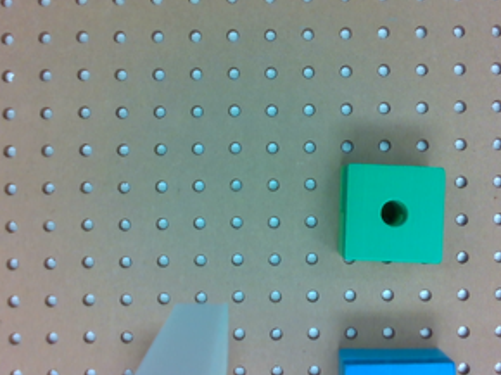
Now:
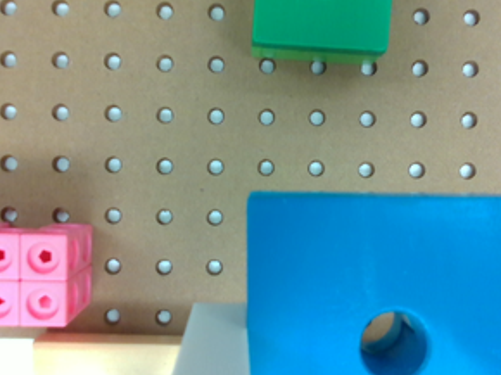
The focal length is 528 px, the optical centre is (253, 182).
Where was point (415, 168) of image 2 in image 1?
[462, 330]
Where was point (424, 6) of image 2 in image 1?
[463, 211]
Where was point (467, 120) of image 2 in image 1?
[499, 293]
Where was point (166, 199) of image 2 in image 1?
[278, 359]
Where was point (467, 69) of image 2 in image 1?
[497, 256]
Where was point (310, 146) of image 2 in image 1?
[383, 316]
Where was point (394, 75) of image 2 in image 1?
[444, 262]
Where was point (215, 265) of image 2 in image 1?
out of view
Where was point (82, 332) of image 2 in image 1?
out of view
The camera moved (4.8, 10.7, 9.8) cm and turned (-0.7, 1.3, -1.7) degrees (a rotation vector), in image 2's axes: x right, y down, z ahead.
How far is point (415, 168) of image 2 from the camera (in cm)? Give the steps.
In image 1: (462, 330)
Lens distortion: small
With the camera's turn undone = (462, 330) rotated by (0.7, -1.3, 1.7) degrees = (443, 328)
Disparity in y = 328 - 168 = 160 px
Pixels from centre = 328 - 182 = 146 px
Depth = (focal length × move down - pixels from centre × move ahead) / disparity = (528 × 10.7 - 146 × 9.8) / 160 = (5649.6 - 1430.8) / 160 = 4218.8 / 160 = 26.4 cm
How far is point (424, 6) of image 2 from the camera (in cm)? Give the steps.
In image 1: (463, 211)
Lens distortion: small
With the camera's turn undone = (463, 211) rotated by (0.7, -1.3, 1.7) degrees = (448, 210)
Disparity in y = 210 - 6 = 204 px
Pixels from centre = 210 - 182 = 28 px
Depth = (focal length × move down - pixels from centre × move ahead) / disparity = (528 × 10.7 - 28 × 9.8) / 204 = (5649.6 - 274.4) / 204 = 5375.2 / 204 = 26.3 cm
